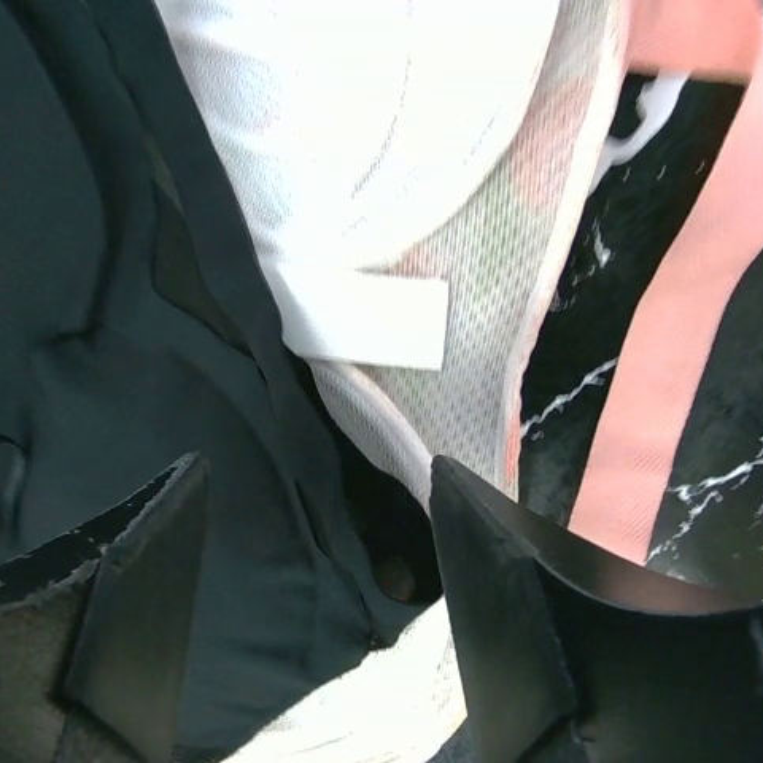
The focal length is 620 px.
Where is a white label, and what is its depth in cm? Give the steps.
Position in the image: (364, 320)
Edge pixels: (281, 309), (445, 325)
Size in pixels = sqrt((445 - 281)^2 + (325 - 309)^2) = 165 px
Actual size: about 4.3 cm
Depth = focal length * actual size / size in pixels = 620 * 4.3 / 165 = 16.2 cm
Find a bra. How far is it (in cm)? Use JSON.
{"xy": [348, 127], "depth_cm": 16.1}
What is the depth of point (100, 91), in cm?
15.6
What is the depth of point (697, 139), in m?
0.15
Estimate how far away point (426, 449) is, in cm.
16.7
